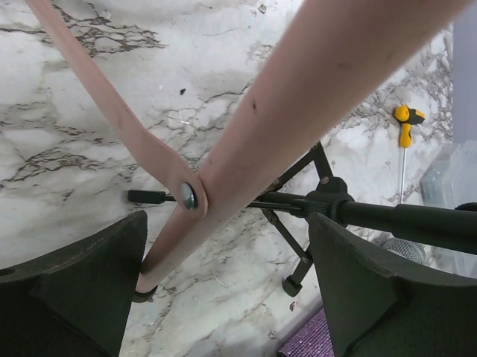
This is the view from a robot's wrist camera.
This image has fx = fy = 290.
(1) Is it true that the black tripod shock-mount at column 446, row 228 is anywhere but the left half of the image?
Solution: Yes.
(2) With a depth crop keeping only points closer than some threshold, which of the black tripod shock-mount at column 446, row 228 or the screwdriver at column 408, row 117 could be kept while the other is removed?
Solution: The black tripod shock-mount.
